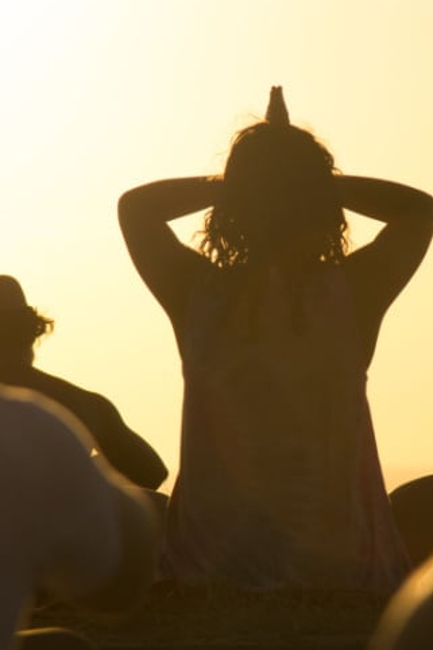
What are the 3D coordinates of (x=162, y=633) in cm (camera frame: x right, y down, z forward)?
(-20, 113, 1465)

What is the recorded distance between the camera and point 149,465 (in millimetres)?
15753

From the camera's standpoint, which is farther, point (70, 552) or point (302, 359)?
point (302, 359)

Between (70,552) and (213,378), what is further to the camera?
(213,378)

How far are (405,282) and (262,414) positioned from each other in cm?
112

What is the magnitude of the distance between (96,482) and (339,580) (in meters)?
11.3

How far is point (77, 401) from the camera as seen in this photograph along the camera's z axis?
1571 centimetres

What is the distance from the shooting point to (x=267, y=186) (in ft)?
49.3

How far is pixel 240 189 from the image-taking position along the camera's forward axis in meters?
15.1

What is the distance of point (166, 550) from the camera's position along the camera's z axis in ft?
52.8

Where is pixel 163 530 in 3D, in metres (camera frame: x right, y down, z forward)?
(-0.21, 0.83, 16.12)

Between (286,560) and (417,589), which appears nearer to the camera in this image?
(417,589)

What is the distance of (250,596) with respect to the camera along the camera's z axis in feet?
49.7

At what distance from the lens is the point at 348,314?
15.9 meters

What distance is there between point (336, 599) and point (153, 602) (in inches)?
32.7

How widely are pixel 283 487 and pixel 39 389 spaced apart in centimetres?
103

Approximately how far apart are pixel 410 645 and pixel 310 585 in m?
11.9

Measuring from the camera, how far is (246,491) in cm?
1568

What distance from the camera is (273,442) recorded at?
51.3 feet

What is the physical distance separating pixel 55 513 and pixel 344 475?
37.5ft

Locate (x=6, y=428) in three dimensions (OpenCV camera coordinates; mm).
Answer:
(-219, 108, 4162)
